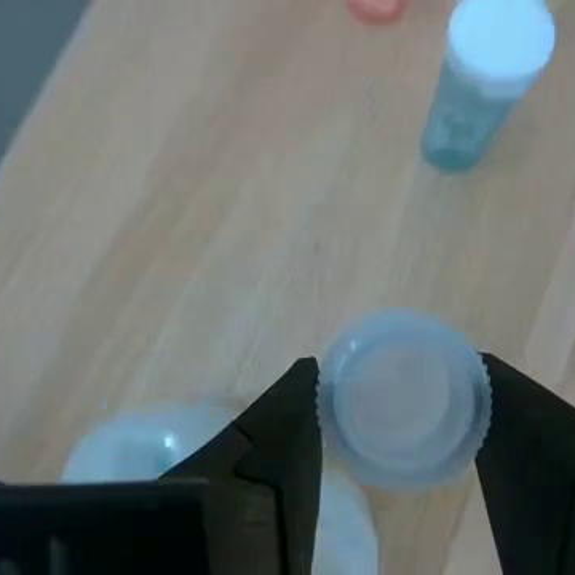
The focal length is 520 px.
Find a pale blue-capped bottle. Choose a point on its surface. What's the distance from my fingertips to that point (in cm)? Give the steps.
Where the fingertips would meet: pixel (390, 384), depth ≈ 11.0 cm
Pale blue-capped bottle: pixel (502, 34), depth ≈ 12.4 cm
Forward = object depth − fingertip depth = 12.4 − 11.0 = 1.4 cm
Right of the fingertips ≈ 2.9 cm
Down from the fingertips ≈ -8.2 cm
Total distance = √(forward² + right² + down²) = √(1.4² + 2.9² + (-8.2)²) = 8.8 cm
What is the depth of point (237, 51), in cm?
19.2
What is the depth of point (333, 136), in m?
0.187
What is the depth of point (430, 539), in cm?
16.5
